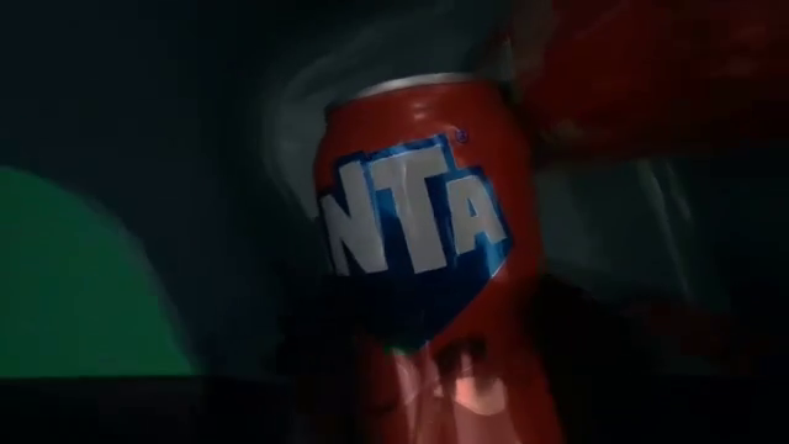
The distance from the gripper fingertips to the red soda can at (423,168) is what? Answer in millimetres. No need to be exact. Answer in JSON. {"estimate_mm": 37}
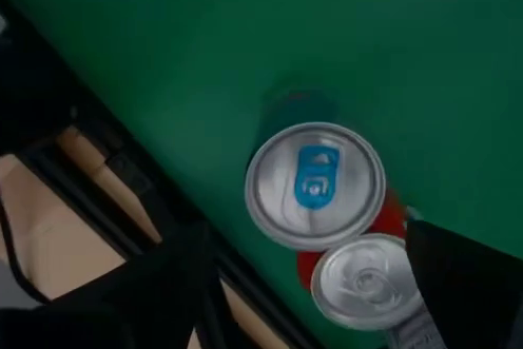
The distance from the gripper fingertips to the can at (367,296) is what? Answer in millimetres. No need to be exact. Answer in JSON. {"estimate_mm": 68}
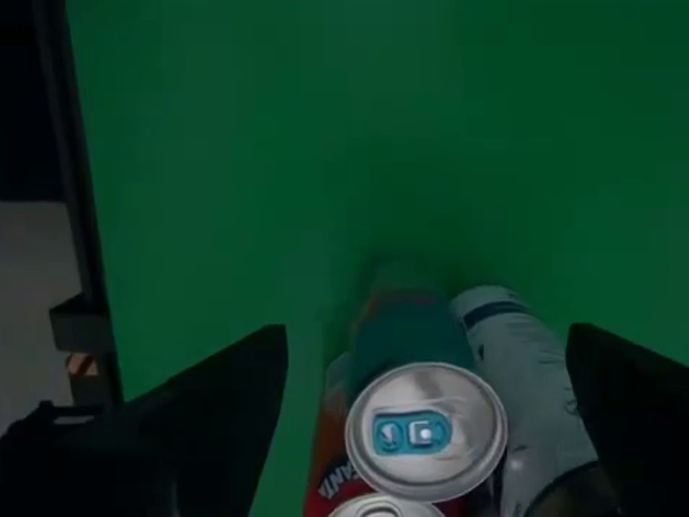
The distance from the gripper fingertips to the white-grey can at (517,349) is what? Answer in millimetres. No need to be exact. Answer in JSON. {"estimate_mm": 94}
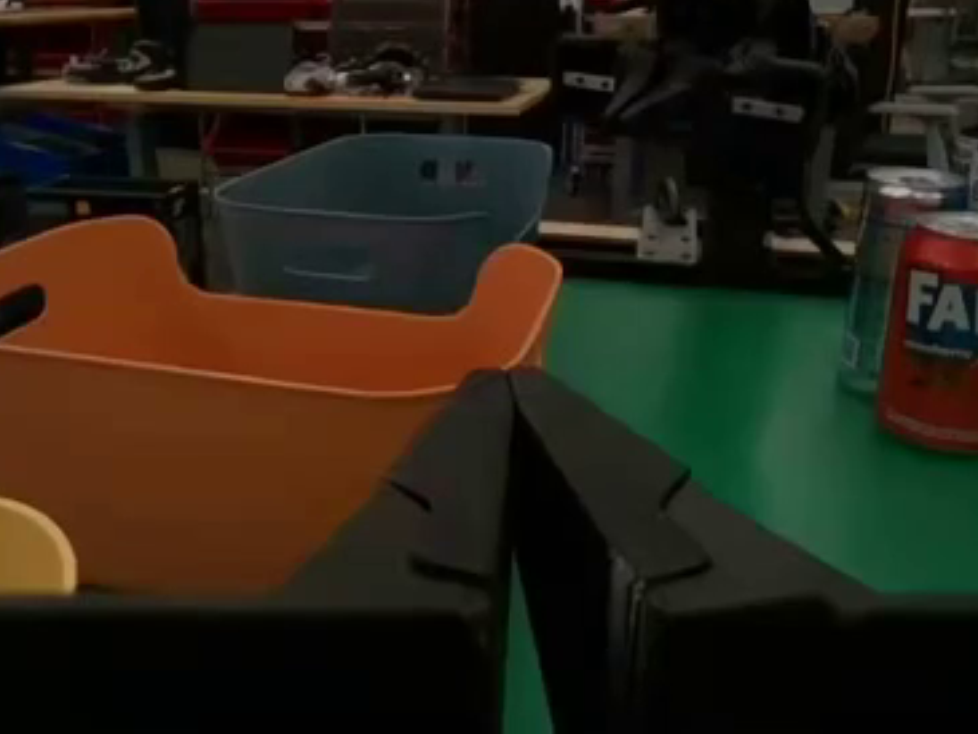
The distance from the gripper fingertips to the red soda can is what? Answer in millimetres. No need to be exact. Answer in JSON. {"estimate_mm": 427}
